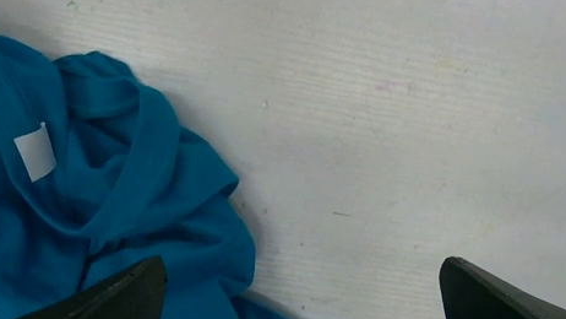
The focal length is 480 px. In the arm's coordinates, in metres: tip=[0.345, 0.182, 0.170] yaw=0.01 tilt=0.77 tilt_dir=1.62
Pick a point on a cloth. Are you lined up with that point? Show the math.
Cloth: at (11, 227)
Spot straight below the gripper: (314, 213)
Error right in the picture ≈ -0.167 m
Error up in the picture ≈ -0.002 m
Picture right, in the arm's axes = (cos(yaw), sin(yaw)) = (cos(0.01), sin(0.01)) = (1.000, 0.010)
Picture up, in the arm's axes = (-sin(yaw), cos(yaw)) = (-0.010, 1.000)
Move = error right * picture right + error up * picture up = -0.167 * (1.000, 0.010) + (-0.002) * (-0.010, 1.000) = (-0.167, -0.004) m
Goal = tip + move = (0.345, 0.182) + (-0.167, -0.004) = (0.178, 0.178) m
Distance to move = sqrt((-0.167)^2 + (-0.004)^2) = 0.167 m
Lined up (within 0.02 m)? 0.167 >= 0.02, so no
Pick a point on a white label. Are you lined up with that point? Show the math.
White label: at (33, 145)
Spot straight below the gripper: (314, 213)
Error right in the picture ≈ -0.155 m
Error up in the picture ≈ 0.043 m
Picture right, in the arm's axes = (cos(yaw), sin(yaw)) = (cos(0.01), sin(0.01)) = (1.000, 0.010)
Picture up, in the arm's axes = (-sin(yaw), cos(yaw)) = (-0.010, 1.000)
Move = error right * picture right + error up * picture up = -0.155 * (1.000, 0.010) + 0.043 * (-0.010, 1.000) = (-0.155, 0.041) m
Goal = tip + move = (0.345, 0.182) + (-0.155, 0.041) = (0.190, 0.223) m
Distance to move = sqrt((-0.155)^2 + 0.041^2) = 0.160 m
Lined up (within 0.02 m)? 0.160 >= 0.02, so no
